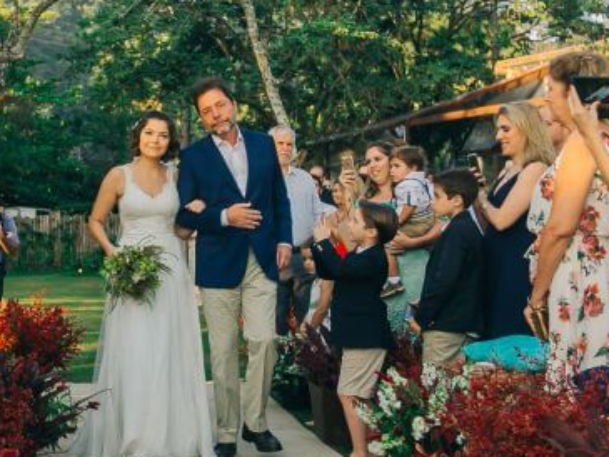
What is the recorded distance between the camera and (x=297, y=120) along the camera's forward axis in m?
34.8

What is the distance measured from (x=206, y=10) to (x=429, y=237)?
24918 millimetres

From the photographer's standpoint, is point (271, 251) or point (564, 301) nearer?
point (564, 301)

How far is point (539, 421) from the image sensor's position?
4.60 m

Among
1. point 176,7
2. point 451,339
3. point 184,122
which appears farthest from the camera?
point 184,122

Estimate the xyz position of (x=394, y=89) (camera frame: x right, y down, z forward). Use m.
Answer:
(2.65, -4.12, 34.25)

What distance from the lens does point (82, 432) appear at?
7585 millimetres

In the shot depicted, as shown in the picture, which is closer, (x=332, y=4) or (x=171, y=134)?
(x=171, y=134)

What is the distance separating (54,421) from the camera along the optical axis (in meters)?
6.99

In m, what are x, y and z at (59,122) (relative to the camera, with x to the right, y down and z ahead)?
(-8.54, -3.69, 39.53)

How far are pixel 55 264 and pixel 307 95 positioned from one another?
33.2 ft

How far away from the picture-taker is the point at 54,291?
2610 cm

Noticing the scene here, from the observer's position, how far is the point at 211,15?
108 feet

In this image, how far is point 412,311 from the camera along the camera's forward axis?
794cm

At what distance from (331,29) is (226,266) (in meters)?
24.4

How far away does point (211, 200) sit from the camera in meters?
7.75

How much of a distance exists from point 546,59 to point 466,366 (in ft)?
78.0

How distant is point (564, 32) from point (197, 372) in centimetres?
3455

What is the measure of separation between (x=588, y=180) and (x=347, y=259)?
191cm

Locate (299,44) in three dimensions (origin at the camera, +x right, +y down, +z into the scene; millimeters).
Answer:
(-140, -5176, 32274)

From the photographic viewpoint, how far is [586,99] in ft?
16.4

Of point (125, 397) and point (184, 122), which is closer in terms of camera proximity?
point (125, 397)

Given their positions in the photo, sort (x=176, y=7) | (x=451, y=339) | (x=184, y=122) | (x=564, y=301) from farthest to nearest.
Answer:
(x=184, y=122)
(x=176, y=7)
(x=451, y=339)
(x=564, y=301)
